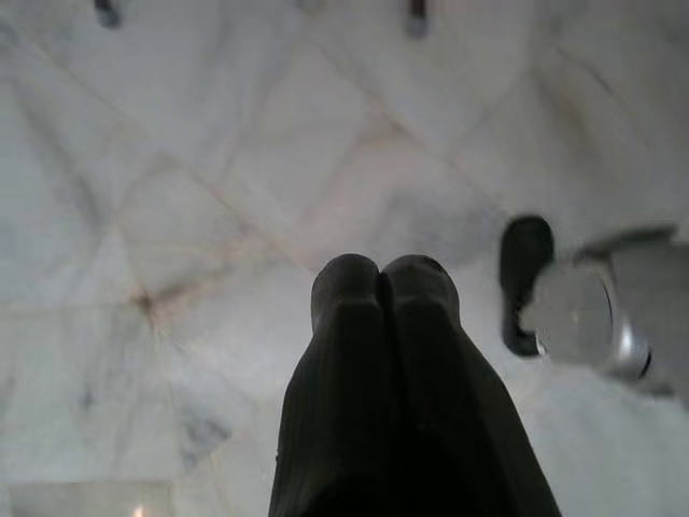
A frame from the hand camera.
| the pale marble floor at pixel (163, 215) depth from viewpoint (cm) | 67 |
| the spot at pixel (280, 41) depth from viewpoint (cm) | 62 |
| the spot at pixel (561, 227) depth from viewpoint (cm) | 59 |
| the spot at pixel (207, 459) depth from viewpoint (cm) | 70 |
| the spot at pixel (297, 106) depth from viewpoint (cm) | 62 |
| the spot at pixel (202, 462) depth from viewpoint (cm) | 70 |
